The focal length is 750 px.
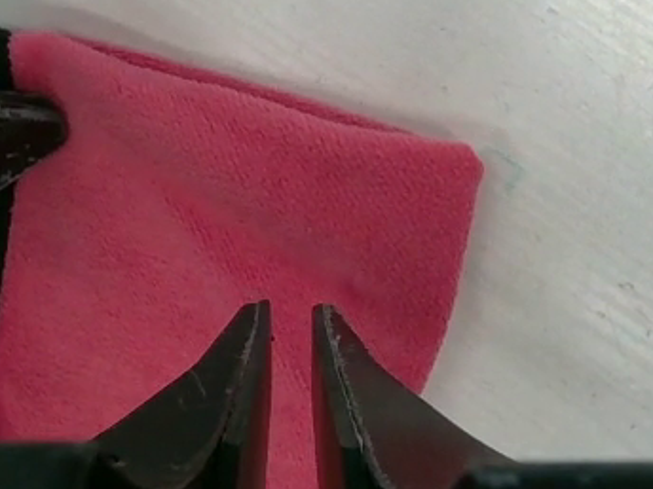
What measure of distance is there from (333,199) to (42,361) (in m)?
0.112

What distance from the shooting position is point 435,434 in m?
0.085

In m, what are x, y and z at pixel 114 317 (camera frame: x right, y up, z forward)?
(-0.065, -0.022, 0.226)

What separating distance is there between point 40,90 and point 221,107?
54 millimetres

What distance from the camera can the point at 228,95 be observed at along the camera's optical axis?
0.633ft

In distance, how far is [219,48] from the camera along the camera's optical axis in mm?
201

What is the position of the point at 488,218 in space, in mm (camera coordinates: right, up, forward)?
(43, 7, 201)

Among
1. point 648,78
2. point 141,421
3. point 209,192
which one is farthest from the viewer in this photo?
point 209,192

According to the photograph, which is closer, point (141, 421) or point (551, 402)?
point (141, 421)

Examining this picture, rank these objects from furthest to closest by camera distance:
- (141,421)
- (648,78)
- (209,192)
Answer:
(209,192), (648,78), (141,421)

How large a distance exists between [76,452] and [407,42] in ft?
0.552

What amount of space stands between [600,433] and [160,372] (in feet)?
0.425

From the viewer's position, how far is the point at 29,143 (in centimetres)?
19.7

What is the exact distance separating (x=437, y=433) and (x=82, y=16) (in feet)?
0.551

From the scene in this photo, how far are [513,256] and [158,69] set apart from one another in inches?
4.29

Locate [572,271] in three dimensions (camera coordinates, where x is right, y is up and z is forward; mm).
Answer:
(65, -7, 201)

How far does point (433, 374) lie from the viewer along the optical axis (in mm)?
219

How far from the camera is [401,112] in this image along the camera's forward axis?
19.7 cm

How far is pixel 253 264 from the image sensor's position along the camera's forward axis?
0.209 m

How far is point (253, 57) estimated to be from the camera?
0.200 m

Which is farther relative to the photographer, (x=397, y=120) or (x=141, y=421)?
(x=397, y=120)

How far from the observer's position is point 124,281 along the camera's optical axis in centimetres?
22.1

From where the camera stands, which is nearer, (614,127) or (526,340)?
(614,127)
